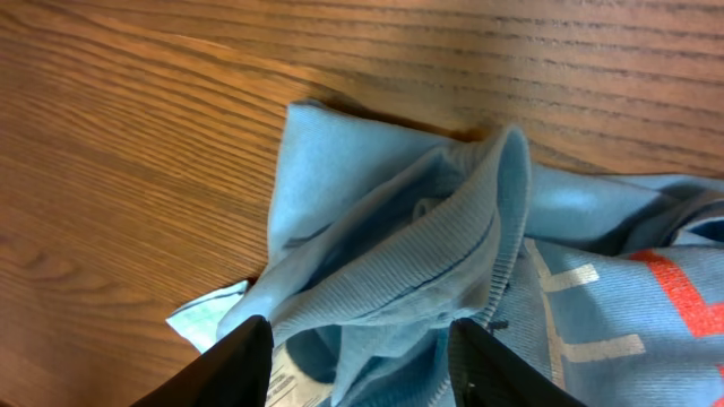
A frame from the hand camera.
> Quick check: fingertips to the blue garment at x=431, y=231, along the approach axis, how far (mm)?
26mm
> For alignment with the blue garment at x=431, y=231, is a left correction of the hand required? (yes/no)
No
